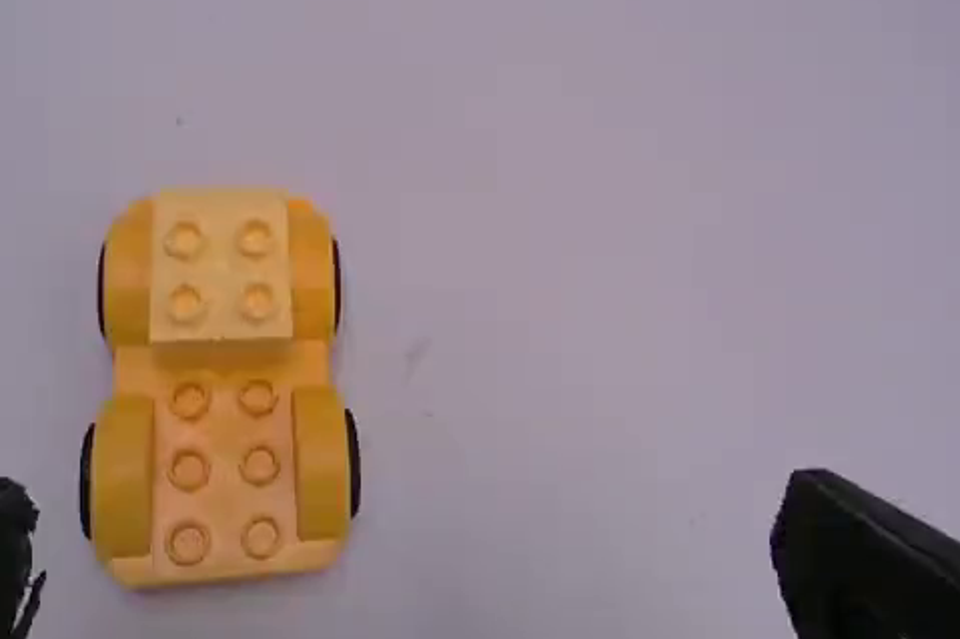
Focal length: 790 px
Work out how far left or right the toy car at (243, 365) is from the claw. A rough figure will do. left: 4 cm
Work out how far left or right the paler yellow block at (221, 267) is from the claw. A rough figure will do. left: 4 cm
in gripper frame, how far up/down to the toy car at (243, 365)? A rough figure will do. down: 4 cm
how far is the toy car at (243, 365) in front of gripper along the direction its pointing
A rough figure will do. 9 cm
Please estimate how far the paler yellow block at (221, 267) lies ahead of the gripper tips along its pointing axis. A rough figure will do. 9 cm
